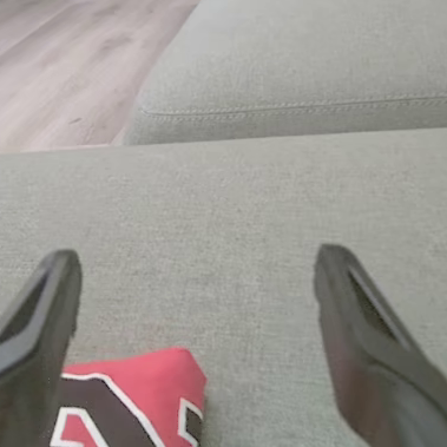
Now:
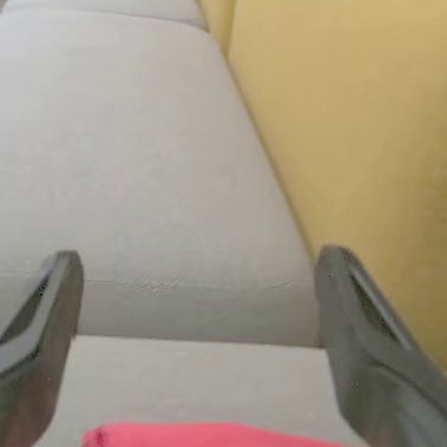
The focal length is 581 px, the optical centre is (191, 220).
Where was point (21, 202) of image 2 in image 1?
[343, 41]
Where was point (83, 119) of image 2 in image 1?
out of view
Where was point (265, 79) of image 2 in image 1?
out of view
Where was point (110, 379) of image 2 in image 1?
out of view
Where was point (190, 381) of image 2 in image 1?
out of view
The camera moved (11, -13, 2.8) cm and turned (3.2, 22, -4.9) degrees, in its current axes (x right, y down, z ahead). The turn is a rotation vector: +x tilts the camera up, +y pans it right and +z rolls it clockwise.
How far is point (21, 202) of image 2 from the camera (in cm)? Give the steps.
Same point in image 1: (343, 41)
Lens distortion: small
Without the rotation = (343, 41) rotated by (-3.2, -22, 4.9) degrees = (129, 84)
Disparity in y = 84 - 202 = -118 px
Pixels from centre = 84 - 220 = -136 px
Depth = (focal length * move down - pixels from centre * move ahead) / disparity = (581 * (-13) - (-136) * 2.8) / (-118) = (-7553 - (-380.8)) / (-118) = -7172.2 / (-118) = 60.8 cm
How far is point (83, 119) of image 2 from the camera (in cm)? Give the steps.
Same point in image 1: out of view, so can't triangulate
Depth by eye: about 80.0 cm
